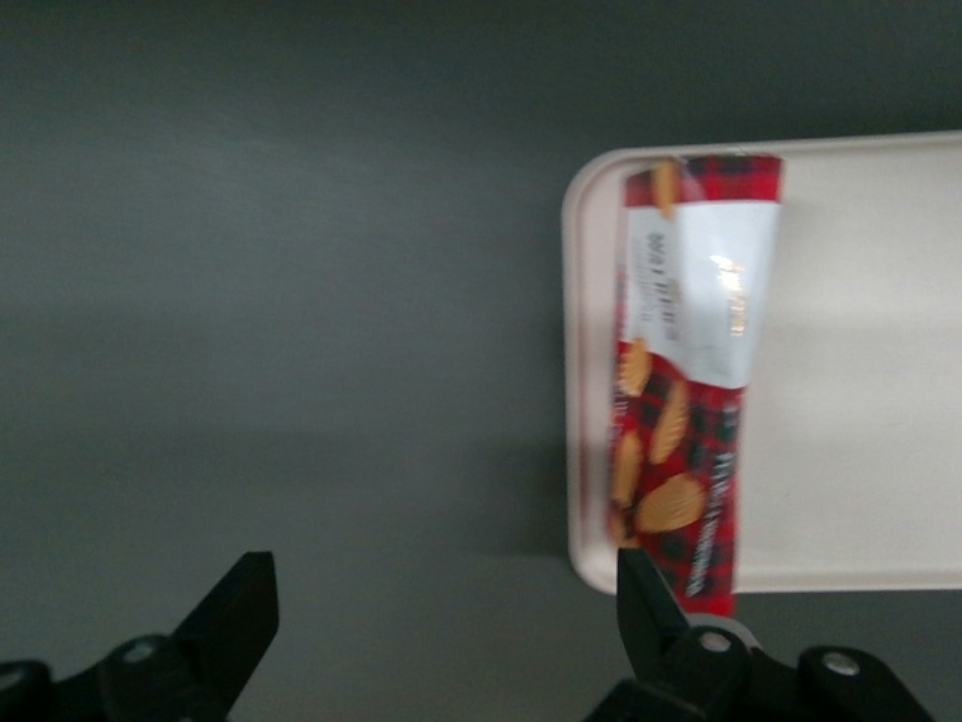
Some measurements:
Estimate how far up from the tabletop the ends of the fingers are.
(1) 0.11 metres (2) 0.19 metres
2
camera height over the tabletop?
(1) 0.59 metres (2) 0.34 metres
2
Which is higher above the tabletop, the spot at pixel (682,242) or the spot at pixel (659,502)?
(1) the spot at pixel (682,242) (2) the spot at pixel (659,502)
1
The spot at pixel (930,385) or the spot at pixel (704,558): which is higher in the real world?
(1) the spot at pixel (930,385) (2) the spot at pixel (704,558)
2
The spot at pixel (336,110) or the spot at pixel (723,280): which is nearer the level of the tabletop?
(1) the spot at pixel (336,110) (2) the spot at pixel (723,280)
1
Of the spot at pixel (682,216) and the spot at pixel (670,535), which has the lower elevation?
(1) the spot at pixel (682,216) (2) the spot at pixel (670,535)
2
